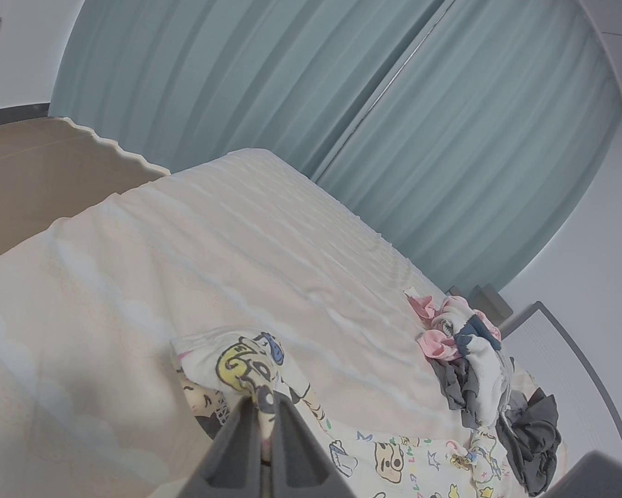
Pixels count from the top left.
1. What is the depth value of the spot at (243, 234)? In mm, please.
Roughly 302mm.
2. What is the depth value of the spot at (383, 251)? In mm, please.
Roughly 844mm.
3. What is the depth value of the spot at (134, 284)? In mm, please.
Roughly 141mm.
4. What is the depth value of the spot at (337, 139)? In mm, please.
Roughly 1129mm.
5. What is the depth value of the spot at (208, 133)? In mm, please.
Roughly 1082mm.
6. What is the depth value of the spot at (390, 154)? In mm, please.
Roughly 1161mm.
